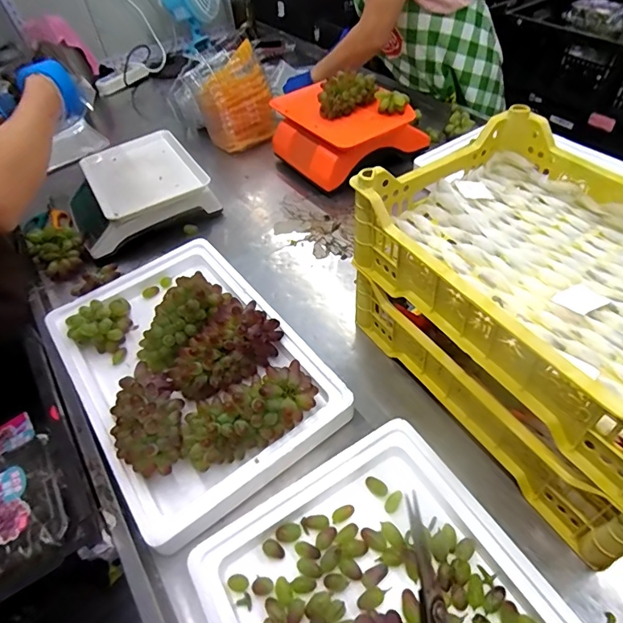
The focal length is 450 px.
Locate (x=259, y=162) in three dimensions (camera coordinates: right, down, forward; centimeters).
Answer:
(-12.8, -36.8, 110.4)

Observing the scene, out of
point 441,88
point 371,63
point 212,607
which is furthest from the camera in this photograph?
point 371,63

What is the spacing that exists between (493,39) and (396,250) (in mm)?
868

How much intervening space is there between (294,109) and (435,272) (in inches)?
26.26

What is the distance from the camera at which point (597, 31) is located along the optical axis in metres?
1.404

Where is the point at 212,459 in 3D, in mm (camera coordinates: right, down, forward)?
(-118, 175, 531)

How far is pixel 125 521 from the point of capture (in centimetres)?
54.0

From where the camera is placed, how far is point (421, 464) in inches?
21.16

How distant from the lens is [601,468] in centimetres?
41.4

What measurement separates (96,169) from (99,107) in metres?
0.551

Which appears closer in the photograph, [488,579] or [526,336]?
[526,336]

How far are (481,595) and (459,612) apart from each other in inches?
1.22

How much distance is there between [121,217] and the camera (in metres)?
0.827

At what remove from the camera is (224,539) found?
492 mm

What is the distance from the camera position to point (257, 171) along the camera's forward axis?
107.0cm

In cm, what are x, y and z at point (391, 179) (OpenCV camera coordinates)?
(10.4, -17.0, 57.9)

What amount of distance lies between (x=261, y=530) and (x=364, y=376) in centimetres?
26.8

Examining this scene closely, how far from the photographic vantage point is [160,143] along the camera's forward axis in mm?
995

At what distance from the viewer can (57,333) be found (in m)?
0.711

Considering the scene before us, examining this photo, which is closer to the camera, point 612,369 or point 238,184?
point 612,369

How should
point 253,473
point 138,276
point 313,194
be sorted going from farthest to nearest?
point 313,194 > point 138,276 > point 253,473

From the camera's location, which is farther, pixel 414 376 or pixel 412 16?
pixel 412 16

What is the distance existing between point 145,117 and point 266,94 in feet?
1.906
